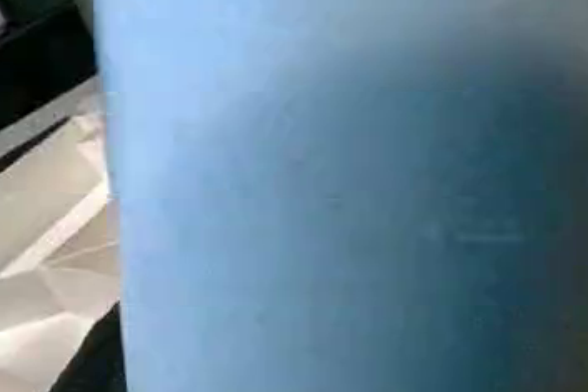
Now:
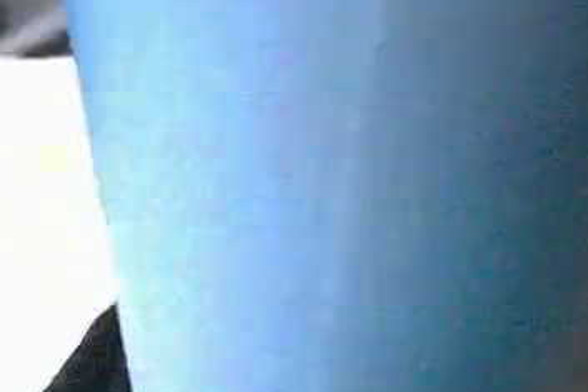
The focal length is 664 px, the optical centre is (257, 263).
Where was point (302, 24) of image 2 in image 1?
out of view
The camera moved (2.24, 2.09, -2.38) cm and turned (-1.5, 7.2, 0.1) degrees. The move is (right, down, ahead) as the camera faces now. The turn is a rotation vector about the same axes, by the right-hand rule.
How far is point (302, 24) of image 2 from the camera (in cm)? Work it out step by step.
In image 1: out of view, so can't triangulate
Depth by eye ≈ 3.7 cm
